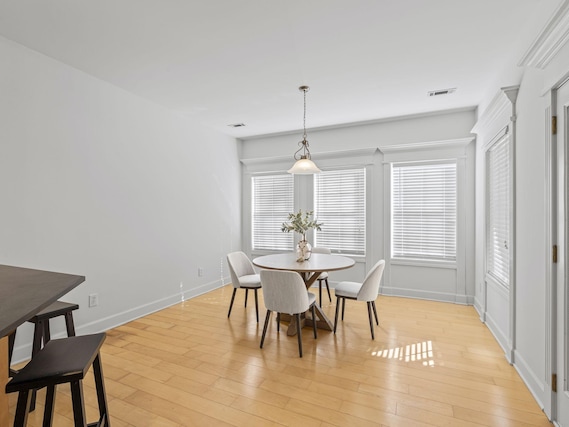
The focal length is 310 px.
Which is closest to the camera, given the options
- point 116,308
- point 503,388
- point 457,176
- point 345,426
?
point 345,426

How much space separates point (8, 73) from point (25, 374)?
105 inches

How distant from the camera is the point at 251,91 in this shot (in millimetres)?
3675

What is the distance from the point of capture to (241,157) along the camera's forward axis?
6035mm

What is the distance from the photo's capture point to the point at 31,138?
283 cm

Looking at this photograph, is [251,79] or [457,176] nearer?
[251,79]

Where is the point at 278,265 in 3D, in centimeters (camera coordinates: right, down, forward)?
(-6, 57, 332)

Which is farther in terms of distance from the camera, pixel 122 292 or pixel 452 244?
pixel 452 244

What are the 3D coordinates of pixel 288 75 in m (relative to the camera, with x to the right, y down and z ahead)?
(0.05, -1.47, 3.25)

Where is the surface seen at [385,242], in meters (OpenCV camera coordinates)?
(1.61, 0.46, 4.84)

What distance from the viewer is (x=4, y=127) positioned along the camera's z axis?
2.64 metres

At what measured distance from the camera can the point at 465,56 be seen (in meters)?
2.87

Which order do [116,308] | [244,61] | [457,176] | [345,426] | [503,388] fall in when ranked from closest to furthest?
[345,426]
[503,388]
[244,61]
[116,308]
[457,176]

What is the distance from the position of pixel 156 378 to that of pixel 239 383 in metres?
0.69

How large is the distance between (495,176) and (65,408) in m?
4.44

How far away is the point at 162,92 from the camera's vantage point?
373cm

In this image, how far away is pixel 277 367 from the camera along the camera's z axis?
8.63 ft

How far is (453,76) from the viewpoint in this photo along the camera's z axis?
129 inches

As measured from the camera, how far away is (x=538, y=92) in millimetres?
2184

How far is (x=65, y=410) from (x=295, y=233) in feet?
13.2

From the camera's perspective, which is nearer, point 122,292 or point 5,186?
point 5,186

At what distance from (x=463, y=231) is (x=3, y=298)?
191 inches

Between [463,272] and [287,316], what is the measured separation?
2640 millimetres
